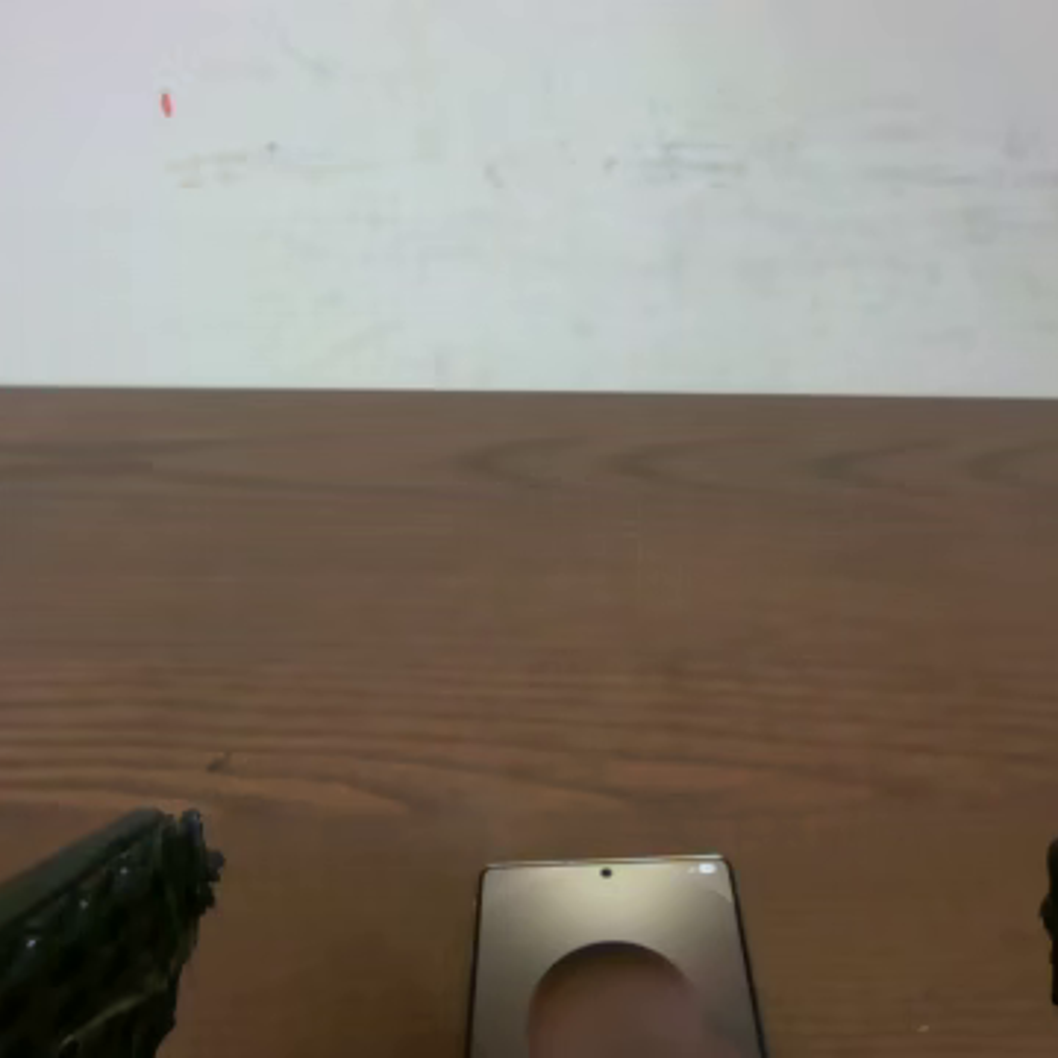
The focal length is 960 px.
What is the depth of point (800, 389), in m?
0.630
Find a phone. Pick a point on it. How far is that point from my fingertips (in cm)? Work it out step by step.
Where the fingertips would meet: pixel (620, 867), depth ~ 9.5 cm
Phone: pixel (612, 980), depth ~ 26.2 cm
Ahead = object depth - fingertip depth = 26.2 - 9.5 = 16.7 cm
Right of the fingertips ~ -0.4 cm
Down from the fingertips ~ 9.0 cm
Distance = sqrt(ahead**2 + right**2 + down**2) = sqrt(16.7**2 + (-0.4)**2 + 9.0**2) = 19.0 cm
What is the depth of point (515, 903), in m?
0.281
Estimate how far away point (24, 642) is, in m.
0.374
